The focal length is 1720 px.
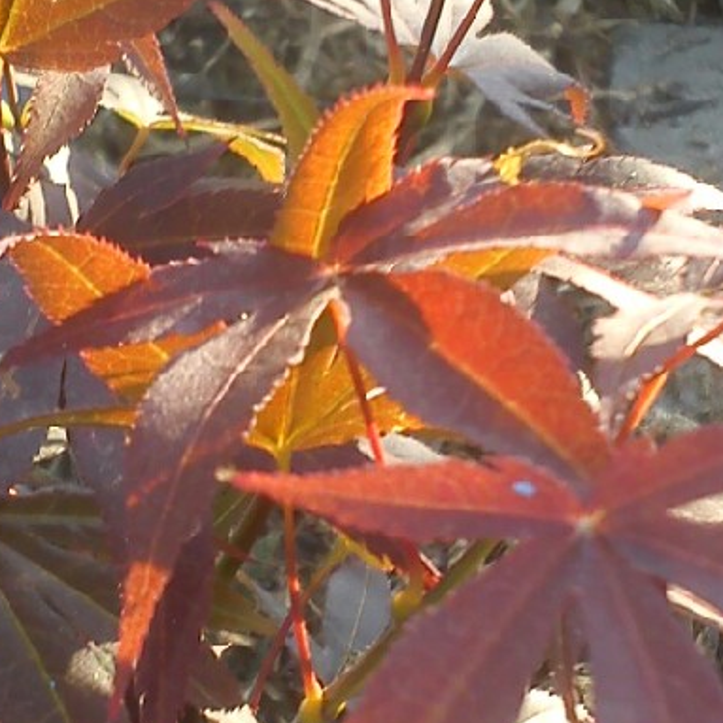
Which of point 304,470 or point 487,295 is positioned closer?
point 487,295

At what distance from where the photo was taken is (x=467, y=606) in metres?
0.41

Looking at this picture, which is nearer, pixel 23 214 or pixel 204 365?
pixel 204 365

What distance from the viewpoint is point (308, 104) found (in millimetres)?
708

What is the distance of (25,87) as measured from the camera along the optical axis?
3.97ft

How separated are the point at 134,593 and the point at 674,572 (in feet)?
0.48

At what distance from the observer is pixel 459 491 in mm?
414

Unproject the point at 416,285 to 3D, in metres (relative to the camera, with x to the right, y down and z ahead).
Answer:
(0.01, -0.02, 0.47)

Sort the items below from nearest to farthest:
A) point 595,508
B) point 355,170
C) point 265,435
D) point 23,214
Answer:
1. point 595,508
2. point 355,170
3. point 265,435
4. point 23,214

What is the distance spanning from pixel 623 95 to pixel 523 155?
4.45 feet

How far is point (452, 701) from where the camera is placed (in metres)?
0.39

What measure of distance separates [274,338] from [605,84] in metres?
1.65

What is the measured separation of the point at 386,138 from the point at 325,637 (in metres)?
0.68

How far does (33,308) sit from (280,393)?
10 centimetres

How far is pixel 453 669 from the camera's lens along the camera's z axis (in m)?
0.40

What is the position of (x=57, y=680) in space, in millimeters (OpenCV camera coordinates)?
(-119, 125, 672)

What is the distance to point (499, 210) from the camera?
1.58 ft

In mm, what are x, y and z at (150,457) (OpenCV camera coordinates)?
(-57, 26, 465)

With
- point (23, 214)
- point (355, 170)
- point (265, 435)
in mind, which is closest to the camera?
point (355, 170)

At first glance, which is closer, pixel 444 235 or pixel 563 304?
pixel 444 235

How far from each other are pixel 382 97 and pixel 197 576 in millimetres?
177

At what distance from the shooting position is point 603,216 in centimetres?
47

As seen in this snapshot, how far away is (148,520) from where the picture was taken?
461mm
